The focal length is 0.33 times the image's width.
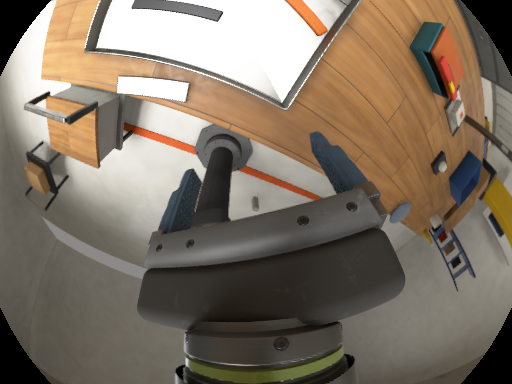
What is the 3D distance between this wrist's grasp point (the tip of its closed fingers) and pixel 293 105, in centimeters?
27.4

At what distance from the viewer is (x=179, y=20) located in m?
0.187

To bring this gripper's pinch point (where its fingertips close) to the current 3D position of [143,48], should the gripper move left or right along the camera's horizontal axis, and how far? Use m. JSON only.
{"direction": "left", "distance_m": 0.239}

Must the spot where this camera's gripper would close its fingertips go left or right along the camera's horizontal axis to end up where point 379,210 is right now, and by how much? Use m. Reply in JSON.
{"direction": "right", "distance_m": 0.064}

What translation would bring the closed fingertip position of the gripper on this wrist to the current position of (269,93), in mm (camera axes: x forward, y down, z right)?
(172, -183, 33)

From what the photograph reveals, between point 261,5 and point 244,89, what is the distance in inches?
7.76

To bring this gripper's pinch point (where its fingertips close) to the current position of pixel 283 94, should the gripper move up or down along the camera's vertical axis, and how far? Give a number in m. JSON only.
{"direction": "up", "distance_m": 0.183}

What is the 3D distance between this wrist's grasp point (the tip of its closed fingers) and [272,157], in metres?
1.317

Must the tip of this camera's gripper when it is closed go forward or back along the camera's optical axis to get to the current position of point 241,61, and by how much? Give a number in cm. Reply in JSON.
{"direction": "forward", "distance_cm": 12.0}

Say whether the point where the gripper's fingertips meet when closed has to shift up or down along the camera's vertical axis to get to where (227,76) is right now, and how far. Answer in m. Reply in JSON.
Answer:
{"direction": "up", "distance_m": 0.209}

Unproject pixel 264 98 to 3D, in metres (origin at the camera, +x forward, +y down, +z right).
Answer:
(0.296, -0.183, 0.017)

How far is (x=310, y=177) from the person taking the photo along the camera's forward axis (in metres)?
1.607

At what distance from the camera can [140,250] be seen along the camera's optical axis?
2.516m

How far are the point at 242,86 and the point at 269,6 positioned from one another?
19.3cm

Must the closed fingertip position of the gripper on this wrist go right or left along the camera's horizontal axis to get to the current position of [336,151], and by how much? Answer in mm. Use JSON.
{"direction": "right", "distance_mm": 60}

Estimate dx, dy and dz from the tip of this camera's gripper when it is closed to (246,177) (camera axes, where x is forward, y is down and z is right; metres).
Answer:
(1.411, -0.104, -0.084)

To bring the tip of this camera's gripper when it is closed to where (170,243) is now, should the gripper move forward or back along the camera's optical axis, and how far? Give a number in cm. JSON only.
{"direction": "back", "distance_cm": 7.7}

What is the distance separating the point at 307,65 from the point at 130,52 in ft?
1.293

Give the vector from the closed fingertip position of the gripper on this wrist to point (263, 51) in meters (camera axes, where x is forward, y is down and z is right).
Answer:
(0.107, -0.252, 0.019)

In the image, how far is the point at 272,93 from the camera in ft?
1.061
